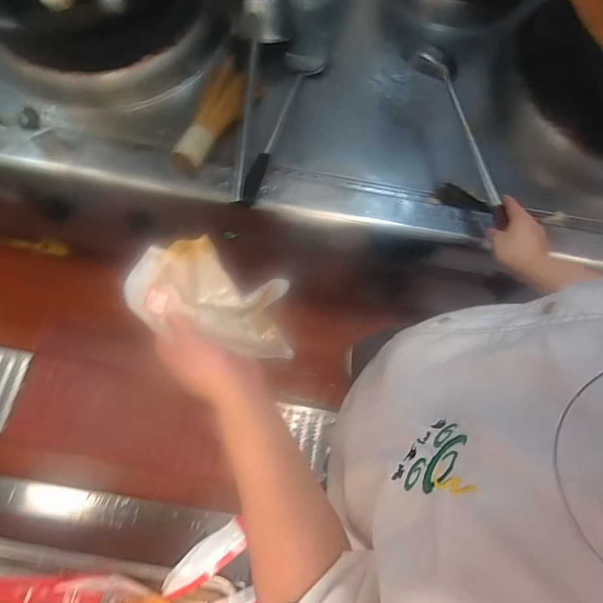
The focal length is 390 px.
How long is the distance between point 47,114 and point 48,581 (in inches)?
33.59

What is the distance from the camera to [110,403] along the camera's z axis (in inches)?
52.90

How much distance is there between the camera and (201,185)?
71.9 centimetres

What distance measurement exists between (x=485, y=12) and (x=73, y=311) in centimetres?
146.3

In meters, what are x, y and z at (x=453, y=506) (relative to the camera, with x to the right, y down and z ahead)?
(0.078, 0.105, 0.202)

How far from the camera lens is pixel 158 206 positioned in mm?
887

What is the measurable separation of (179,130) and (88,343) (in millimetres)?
823

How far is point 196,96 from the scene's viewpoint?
2.846 ft

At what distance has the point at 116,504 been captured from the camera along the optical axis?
1.08 meters

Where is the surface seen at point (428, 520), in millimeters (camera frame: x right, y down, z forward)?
(67, 115, 207)

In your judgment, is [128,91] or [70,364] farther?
[70,364]

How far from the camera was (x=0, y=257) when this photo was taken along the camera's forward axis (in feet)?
4.66

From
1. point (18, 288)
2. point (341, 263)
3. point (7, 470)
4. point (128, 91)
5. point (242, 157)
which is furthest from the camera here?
point (18, 288)

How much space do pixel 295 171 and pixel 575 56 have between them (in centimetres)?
56.6

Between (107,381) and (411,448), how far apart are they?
1331 millimetres

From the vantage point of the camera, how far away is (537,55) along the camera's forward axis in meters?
0.75

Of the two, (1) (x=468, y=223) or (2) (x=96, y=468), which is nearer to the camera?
(1) (x=468, y=223)

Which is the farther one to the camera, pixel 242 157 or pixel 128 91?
pixel 128 91

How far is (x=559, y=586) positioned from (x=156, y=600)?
53.3 cm

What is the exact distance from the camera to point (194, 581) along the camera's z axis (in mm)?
502

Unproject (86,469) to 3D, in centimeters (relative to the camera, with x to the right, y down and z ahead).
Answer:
(-70.8, 55.3, 129.3)

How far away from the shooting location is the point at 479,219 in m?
0.72

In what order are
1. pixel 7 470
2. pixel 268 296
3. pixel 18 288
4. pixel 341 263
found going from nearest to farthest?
pixel 268 296 → pixel 341 263 → pixel 7 470 → pixel 18 288
